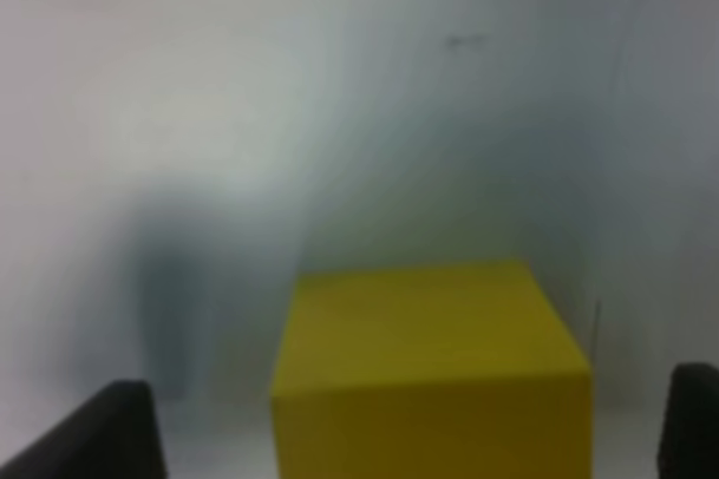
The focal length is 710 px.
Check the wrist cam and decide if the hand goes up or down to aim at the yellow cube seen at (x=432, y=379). Up, in the image.
